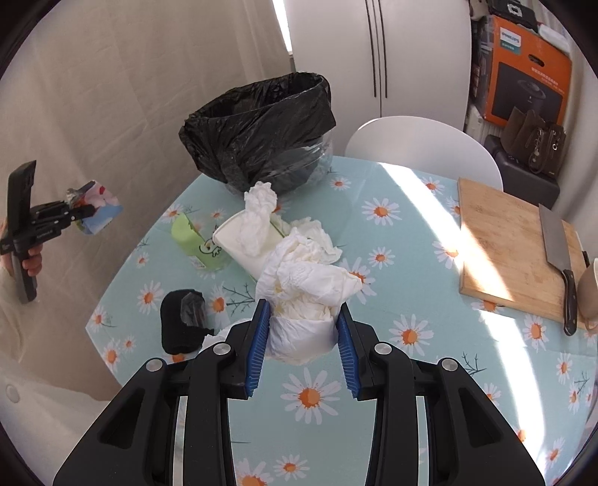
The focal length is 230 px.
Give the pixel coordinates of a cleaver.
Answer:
(557, 254)

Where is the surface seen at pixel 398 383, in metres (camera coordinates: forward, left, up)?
(0.058, -0.031, -0.042)

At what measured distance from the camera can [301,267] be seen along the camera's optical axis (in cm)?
11.2

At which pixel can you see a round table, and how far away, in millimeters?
(404,224), 331 millimeters

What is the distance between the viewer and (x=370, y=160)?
1.628 feet

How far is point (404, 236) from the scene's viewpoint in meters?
0.318

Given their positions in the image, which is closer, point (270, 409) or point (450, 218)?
point (270, 409)

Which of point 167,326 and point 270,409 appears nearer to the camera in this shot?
point 270,409

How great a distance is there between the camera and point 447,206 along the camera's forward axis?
1.108 ft

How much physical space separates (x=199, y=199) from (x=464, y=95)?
1.310m

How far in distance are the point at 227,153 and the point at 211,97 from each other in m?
0.625

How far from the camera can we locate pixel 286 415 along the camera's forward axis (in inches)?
7.96

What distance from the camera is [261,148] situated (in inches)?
11.21

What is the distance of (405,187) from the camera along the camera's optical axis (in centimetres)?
38.2

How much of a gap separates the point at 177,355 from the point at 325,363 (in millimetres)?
199

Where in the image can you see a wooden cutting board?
(512, 243)

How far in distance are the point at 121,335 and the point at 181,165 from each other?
1.962ft

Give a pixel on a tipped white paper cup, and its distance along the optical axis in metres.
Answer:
(243, 243), 0.262 metres

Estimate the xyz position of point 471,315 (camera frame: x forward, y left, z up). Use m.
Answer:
(0.225, -0.224, -0.086)

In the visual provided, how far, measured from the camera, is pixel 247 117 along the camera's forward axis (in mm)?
255
